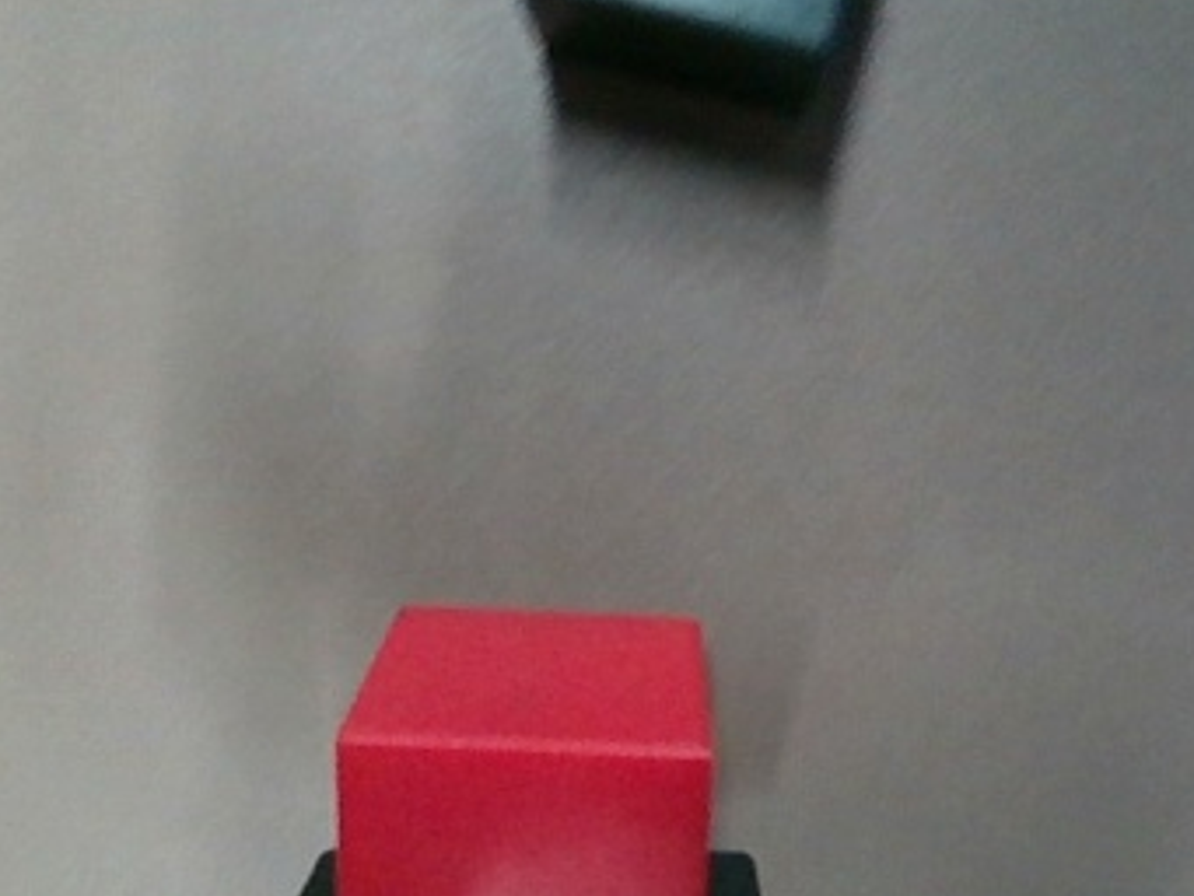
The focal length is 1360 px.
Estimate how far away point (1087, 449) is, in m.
0.183
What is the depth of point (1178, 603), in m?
0.184
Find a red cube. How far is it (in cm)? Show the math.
Location: (519, 747)
Endpoints: (341, 832), (705, 846)
Apparent span = √((705 - 341)² + (846 - 832)²) = 364 px
Physical span ≈ 3.5 cm
Depth = focal length × physical span / apparent span = 1360 × 3.5 / 364 = 13.1 cm
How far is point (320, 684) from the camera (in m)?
0.193
